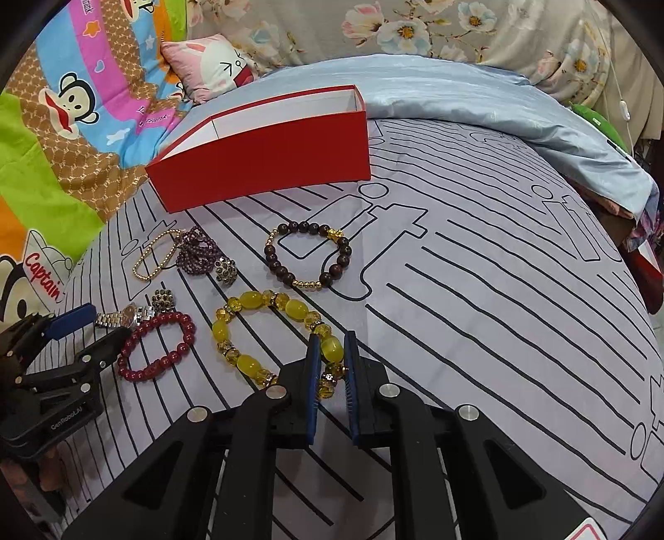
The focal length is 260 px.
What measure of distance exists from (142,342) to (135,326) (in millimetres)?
17

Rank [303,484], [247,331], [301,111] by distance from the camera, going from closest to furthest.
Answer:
[303,484] < [247,331] < [301,111]

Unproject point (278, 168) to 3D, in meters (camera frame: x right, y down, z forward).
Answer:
(-0.049, -0.100, 0.213)

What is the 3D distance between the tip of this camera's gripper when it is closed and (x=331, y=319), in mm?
18

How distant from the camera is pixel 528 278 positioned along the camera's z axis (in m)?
0.13

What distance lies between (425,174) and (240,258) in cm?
18.0

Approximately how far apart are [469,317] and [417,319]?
3.0 centimetres

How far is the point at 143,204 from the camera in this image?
0.940 feet

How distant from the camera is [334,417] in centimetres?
10.7

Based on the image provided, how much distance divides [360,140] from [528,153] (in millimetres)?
271

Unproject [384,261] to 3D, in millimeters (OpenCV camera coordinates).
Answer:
(32, -11, 159)

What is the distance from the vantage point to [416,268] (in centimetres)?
15.2

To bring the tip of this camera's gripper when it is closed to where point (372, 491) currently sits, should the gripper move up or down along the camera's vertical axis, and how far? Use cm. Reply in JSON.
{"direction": "down", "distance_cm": 5.4}

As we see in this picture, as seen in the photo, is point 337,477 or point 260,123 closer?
point 337,477

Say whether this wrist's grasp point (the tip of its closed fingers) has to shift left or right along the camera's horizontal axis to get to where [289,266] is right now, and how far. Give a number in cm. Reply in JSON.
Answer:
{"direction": "left", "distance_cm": 3.0}

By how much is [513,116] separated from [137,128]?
80.2 centimetres

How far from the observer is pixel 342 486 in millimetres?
85

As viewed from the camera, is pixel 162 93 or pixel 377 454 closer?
pixel 377 454

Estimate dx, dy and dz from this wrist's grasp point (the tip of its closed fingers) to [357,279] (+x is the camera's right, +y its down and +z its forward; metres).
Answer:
(0.013, -0.037, 0.025)

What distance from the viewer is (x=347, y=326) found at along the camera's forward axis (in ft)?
0.45

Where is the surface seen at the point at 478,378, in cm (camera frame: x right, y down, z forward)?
(7.0, 4.8, 10.4)

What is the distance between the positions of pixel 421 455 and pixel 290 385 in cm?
4.9

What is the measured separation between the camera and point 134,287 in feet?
0.60

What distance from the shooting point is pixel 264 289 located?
0.524 feet

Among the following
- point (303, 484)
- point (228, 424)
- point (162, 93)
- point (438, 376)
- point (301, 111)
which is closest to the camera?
point (228, 424)

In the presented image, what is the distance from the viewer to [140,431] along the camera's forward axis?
10.3 cm

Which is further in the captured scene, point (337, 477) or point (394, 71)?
point (394, 71)
